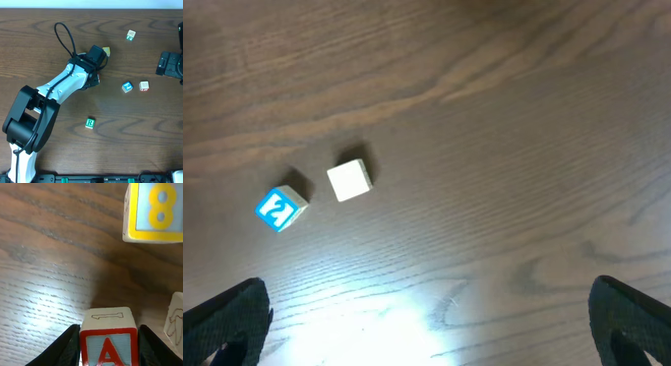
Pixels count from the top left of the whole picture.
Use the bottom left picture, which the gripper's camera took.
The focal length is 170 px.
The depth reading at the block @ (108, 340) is 8.2 centimeters.
